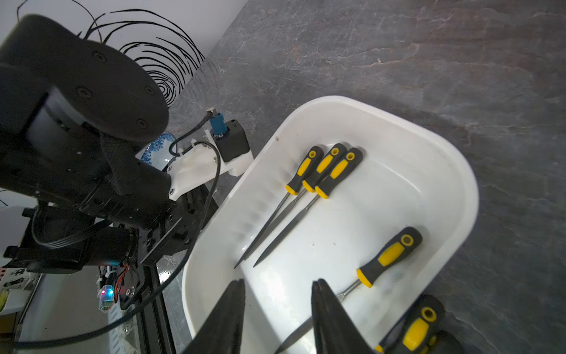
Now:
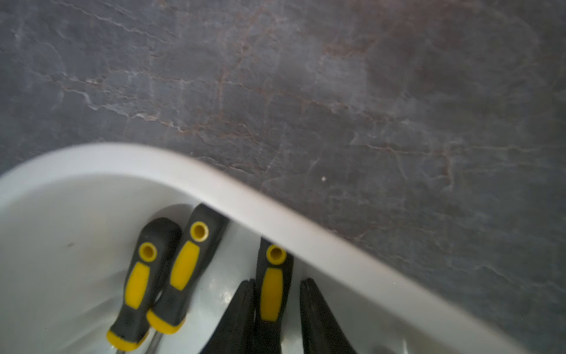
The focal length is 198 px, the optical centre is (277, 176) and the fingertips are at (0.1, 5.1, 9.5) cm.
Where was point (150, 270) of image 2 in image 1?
[310, 161]
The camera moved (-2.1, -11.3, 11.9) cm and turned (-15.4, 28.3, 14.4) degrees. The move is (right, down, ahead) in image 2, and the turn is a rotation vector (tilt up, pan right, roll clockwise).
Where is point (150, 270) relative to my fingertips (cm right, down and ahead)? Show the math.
Match in image 1: (310, 161)
Lens distortion: small
Without the rotation = (310, 161) rotated by (15.4, -28.3, -14.4) degrees = (196, 107)
Shift in y = 107 - 270 = -163 px
Pixels from centre = 107 - 176 = -69 px
Depth = (focal length * move down - pixels from centre * move ahead) / shift = (198 * (-11.3) - (-69) * 11.9) / (-163) = (-2237.4 - (-821.1)) / (-163) = -1416.3 / (-163) = 8.7 cm
Right of the camera ~ -5.6 cm
Down from the camera ~ 3.9 cm
From the fingertips = (right, down, depth) - fingertips = (-5.6, 3.9, 8.7) - (0.1, 5.1, 9.5) = (-5.7, -1.2, -0.8) cm
Between the fingers? no
